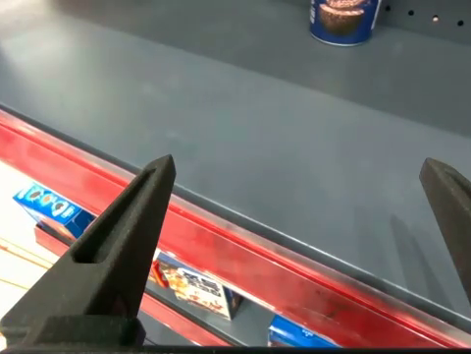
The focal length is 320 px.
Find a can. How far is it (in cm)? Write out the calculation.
Location: (342, 19)
Endpoints: (310, 23), (375, 23)
Size in the image = 375 - 310 = 65 px
Physical size: about 6.1 cm
Distance = focal length * physical size / size in the image = 320 * 6.1 / 65 = 30.0 cm
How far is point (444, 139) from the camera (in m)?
0.214
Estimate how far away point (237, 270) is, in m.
0.180
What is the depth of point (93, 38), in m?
0.297
